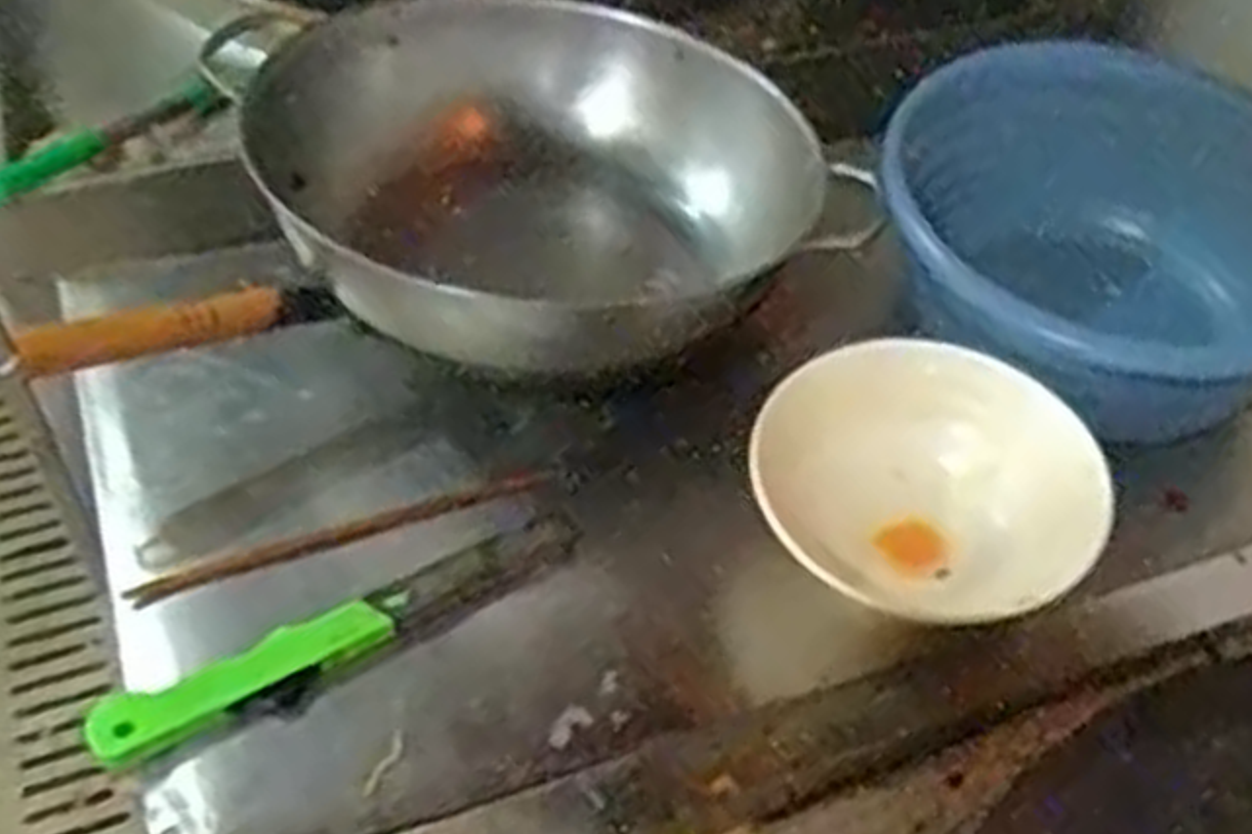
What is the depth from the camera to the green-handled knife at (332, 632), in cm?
83.0
